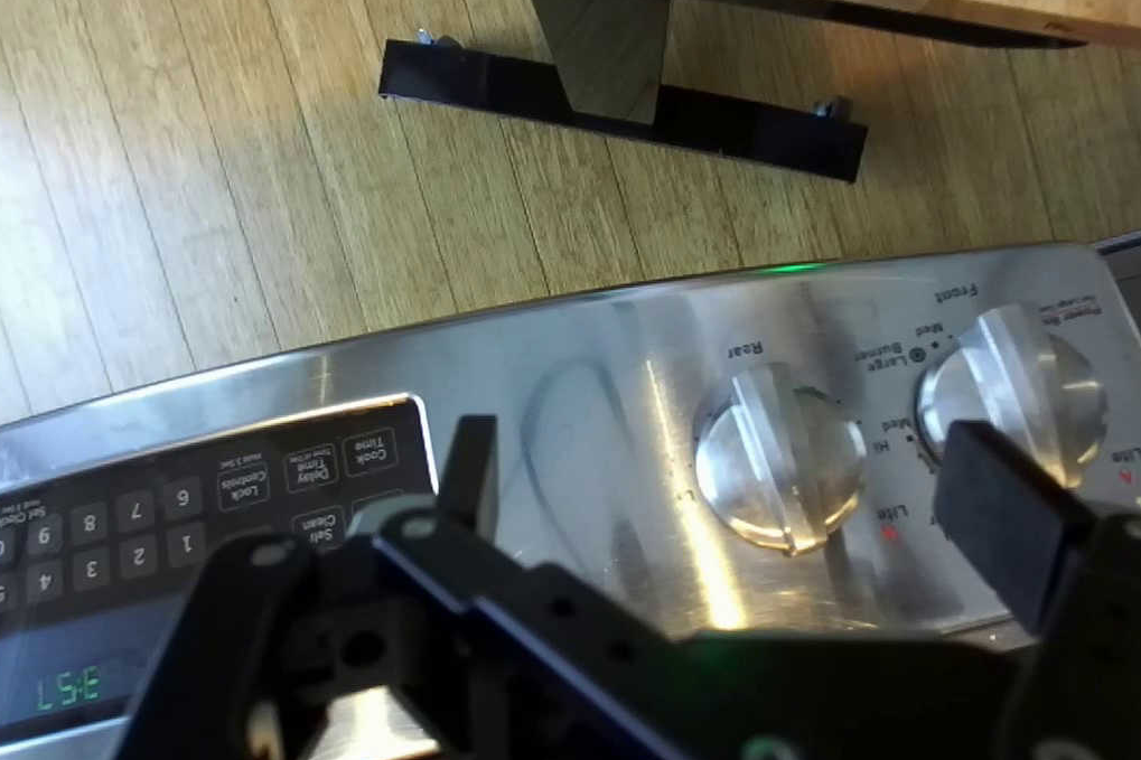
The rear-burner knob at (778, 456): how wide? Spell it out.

Five centimetres

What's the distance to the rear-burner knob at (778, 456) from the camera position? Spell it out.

Twenty-four centimetres

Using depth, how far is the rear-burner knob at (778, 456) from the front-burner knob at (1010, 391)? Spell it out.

Seven centimetres

